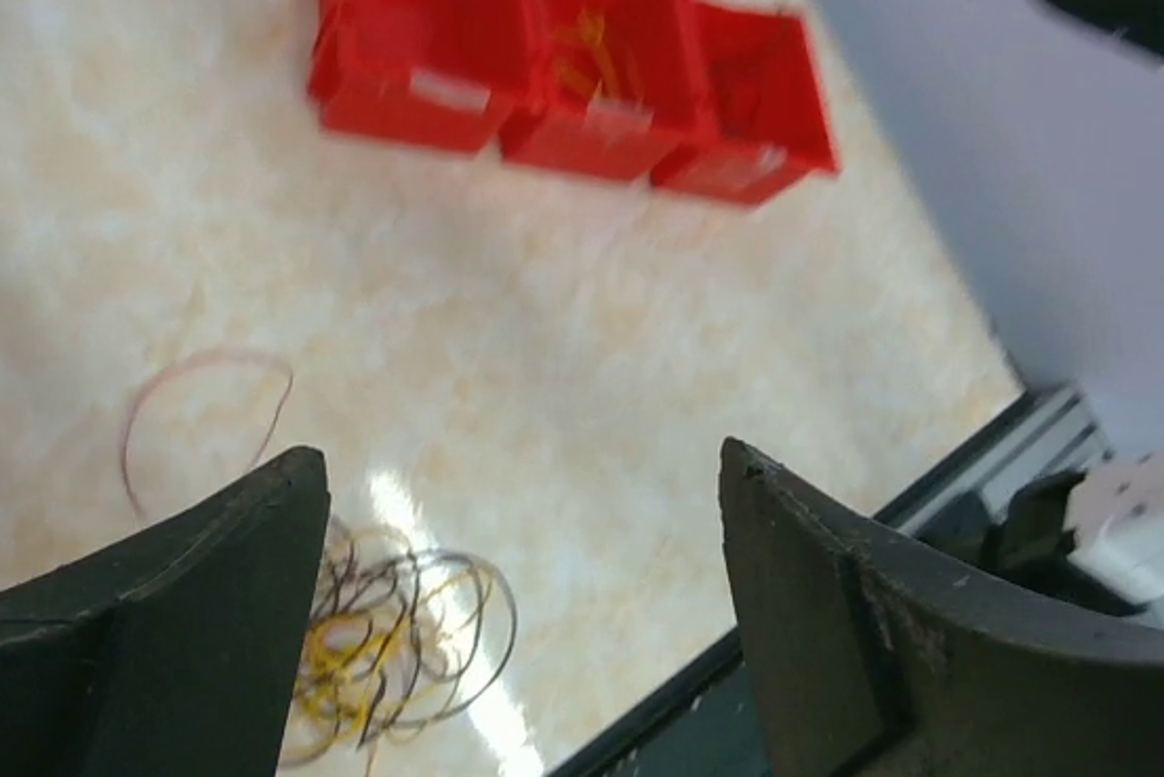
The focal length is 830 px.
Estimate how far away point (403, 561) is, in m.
0.437
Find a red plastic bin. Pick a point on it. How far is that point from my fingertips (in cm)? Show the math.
Where the fingertips would meet: at (519, 465), depth ~ 14.9 cm
Red plastic bin: at (777, 93), depth ~ 62.4 cm
Forward = object depth - fingertip depth = 62.4 - 14.9 = 47.5 cm
Right of the fingertips ~ 20.0 cm
Down from the fingertips ~ -22.1 cm
Total distance = sqrt(forward**2 + right**2 + down**2) = sqrt(47.5**2 + 20.0**2 + (-22.1)**2) = 56.1 cm
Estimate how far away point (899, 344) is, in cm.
68.1
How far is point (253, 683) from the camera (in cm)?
10.9
